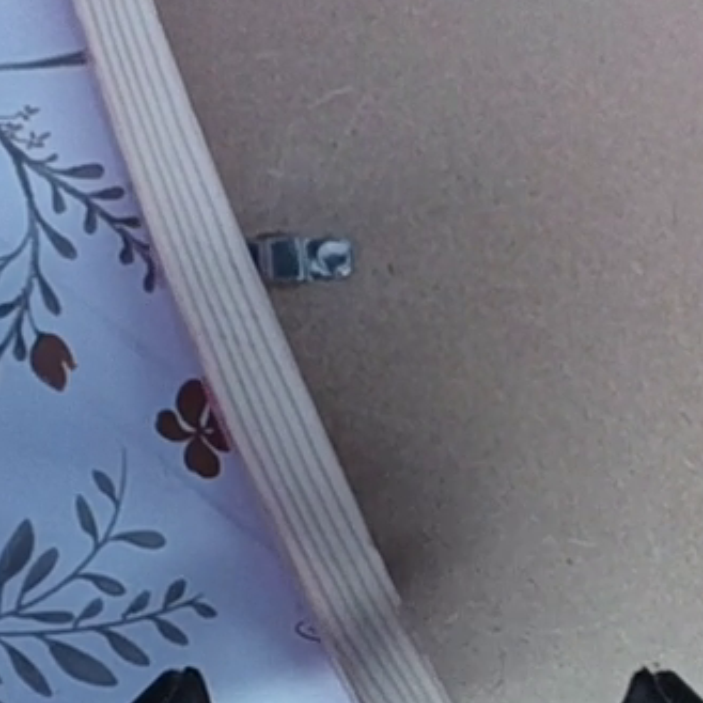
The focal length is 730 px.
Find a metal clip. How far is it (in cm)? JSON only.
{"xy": [287, 257], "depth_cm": 13.7}
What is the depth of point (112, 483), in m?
0.123
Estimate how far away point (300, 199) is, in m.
0.142
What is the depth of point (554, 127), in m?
0.162
